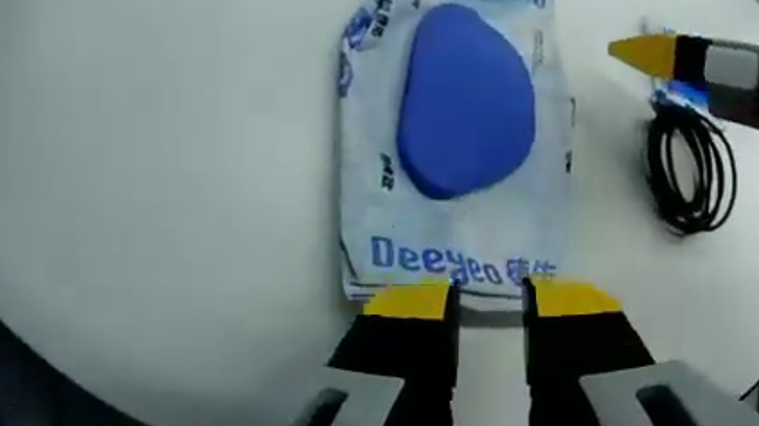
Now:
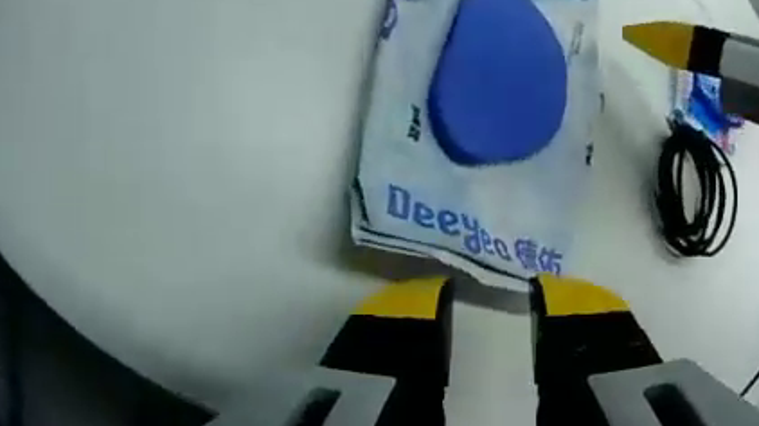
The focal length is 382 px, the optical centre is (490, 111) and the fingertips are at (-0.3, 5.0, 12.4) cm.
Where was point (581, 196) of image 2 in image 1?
[567, 203]
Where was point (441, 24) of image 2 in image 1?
[397, 67]
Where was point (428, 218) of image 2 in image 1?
[414, 260]
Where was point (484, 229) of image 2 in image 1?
[472, 258]
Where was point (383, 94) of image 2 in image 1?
[352, 151]
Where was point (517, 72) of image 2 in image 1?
[480, 97]
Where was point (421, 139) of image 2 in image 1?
[396, 185]
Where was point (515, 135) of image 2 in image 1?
[489, 161]
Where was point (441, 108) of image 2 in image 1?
[411, 151]
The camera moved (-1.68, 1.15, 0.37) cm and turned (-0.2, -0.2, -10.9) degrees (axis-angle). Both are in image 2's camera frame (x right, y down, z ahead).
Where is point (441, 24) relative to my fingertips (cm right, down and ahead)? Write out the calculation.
Same point in image 1: (397, 67)
Lens distortion: small
Without the rotation = (397, 67) rotated by (0.2, 0.2, 10.9) degrees = (408, 49)
Parallax in x = 408 − 441 = -33 px
Pixels from centre = 408 − 490 = -82 px
Depth = (focal length × move right − pixels from centre × move ahead) / parallax = (382 × (-1.68) − (-82) × 0.37) / (-33) = (-641.76 − (-30.34)) / (-33) = -611.42 / (-33) = 18.5 cm
Right of the camera = (x − centre x) × depth / focal length = (441 − 490) × 18.5 / 382 = -2.4 cm
Down from the camera = (y − centre y) × depth / focal length = (24 − 111) × 18.5 / 382 = -4.2 cm
From the fingertips = (right, down, depth) − fingertips = (-2.4, -4.2, 18.5) − (-0.3, 5.0, 12.4) = (-2.1, -9.2, 6.1) cm
Between the fingers? no
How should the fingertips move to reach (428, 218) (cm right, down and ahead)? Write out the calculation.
Same point in image 1: (414, 260)
Lens distortion: too large to triangulate
Estimated depth ≈ 13.5 cm
Right of the camera = (x − centre x) × depth / focal length = (428 − 490) × 13.5 / 382 = -2.2 cm
Down from the camera = (y − centre y) × depth / focal length = (218 − 111) × 13.5 / 382 = 3.8 cm
From the fingertips = (right, down, depth) − fingertips = (-2.2, 3.8, 13.5) − (-0.3, 5.0, 12.4) = (-1.9, -1.2, 1.1) cm
Between the fingers? maybe
